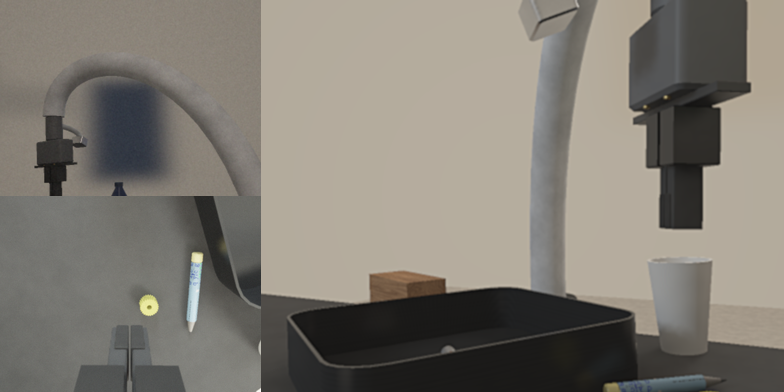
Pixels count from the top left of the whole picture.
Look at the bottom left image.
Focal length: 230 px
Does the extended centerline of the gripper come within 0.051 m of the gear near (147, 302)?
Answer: yes
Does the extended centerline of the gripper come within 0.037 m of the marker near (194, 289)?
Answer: no
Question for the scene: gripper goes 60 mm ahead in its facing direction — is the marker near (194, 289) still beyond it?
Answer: yes
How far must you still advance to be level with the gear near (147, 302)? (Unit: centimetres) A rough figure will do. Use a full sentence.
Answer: Counting only the direction the gripper points, the gear near (147, 302) is ahead of the jaw tips by 12 cm.
